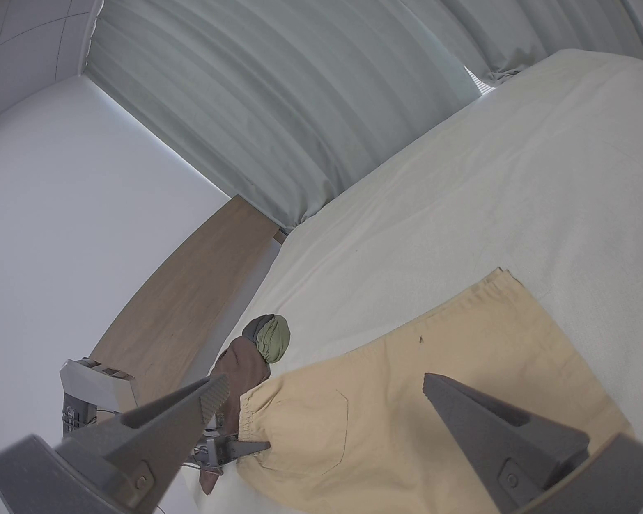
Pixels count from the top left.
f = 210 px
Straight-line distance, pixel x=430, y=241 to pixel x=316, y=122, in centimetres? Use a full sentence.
Taking depth into account, pixel x=430, y=241 and pixel x=316, y=122 are 96.9 cm apart.
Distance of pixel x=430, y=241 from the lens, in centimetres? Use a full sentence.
The camera is separated from pixel x=430, y=241 by 36.8 cm.
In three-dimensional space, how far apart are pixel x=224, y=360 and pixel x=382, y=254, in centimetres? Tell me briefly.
Straight-line distance, pixel x=224, y=360 to pixel x=382, y=254: 54.6 cm.
